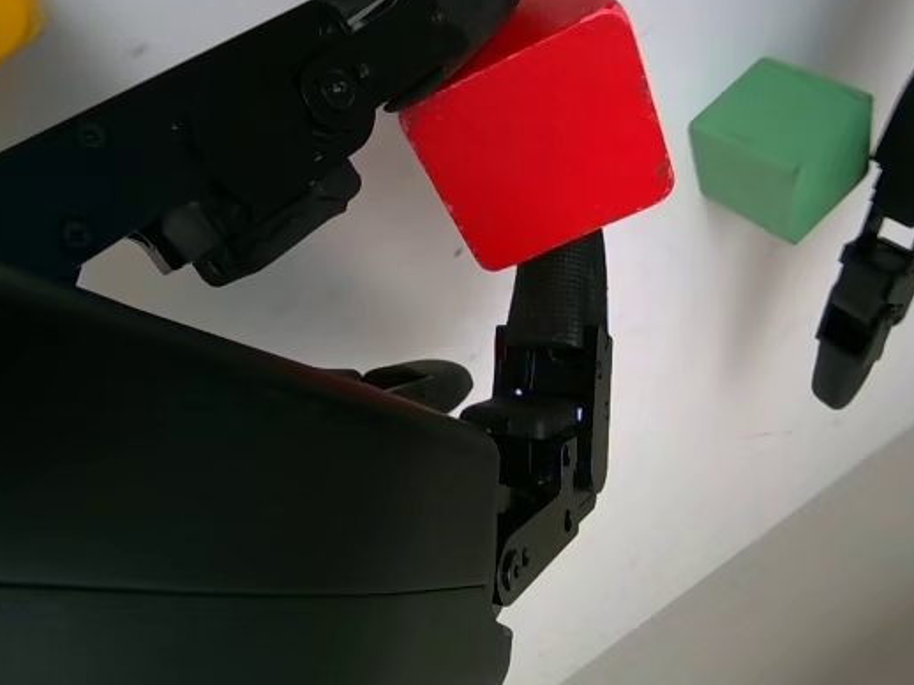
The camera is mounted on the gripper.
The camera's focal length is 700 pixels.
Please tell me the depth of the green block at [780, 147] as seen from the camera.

248 mm

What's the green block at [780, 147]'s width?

62 mm

